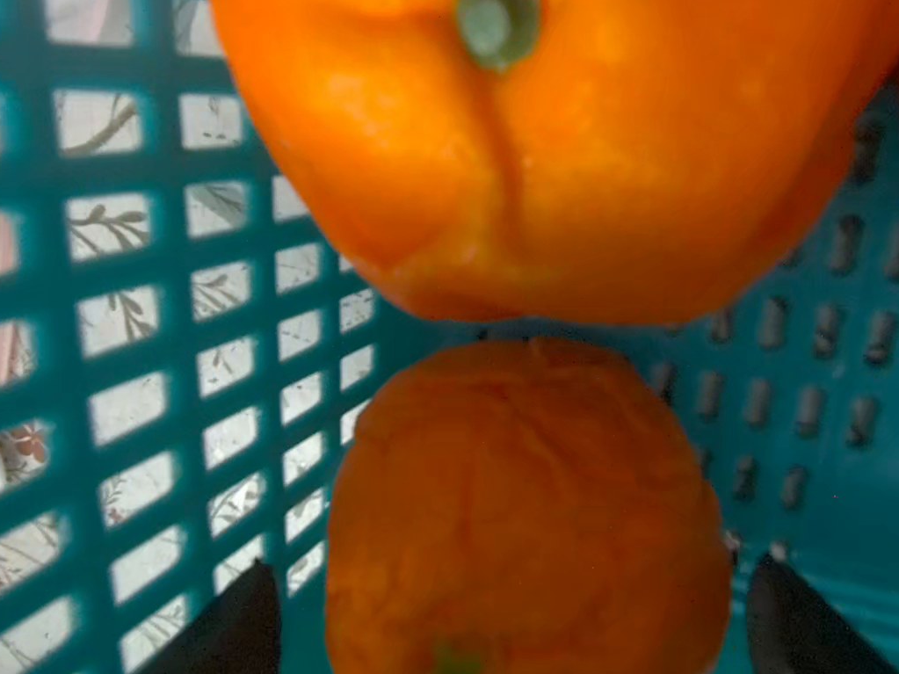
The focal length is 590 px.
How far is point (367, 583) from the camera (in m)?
0.08
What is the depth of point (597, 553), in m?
0.08
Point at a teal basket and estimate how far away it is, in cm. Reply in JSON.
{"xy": [67, 358], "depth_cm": 7.0}
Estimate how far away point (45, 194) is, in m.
0.07
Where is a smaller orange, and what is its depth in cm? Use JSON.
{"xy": [529, 568], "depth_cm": 7.9}
